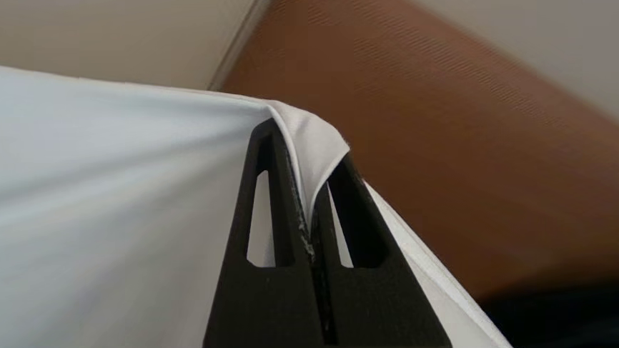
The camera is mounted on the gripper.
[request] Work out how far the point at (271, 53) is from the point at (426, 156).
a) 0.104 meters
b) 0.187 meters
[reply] b)
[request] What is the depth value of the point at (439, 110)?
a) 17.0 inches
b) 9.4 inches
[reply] a)
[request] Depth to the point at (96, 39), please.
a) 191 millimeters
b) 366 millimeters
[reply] b)
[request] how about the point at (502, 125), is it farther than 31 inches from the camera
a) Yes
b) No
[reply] b)
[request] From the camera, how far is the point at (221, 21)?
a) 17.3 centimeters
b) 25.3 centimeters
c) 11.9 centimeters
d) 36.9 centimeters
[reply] d)
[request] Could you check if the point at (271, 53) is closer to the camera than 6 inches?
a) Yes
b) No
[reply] b)
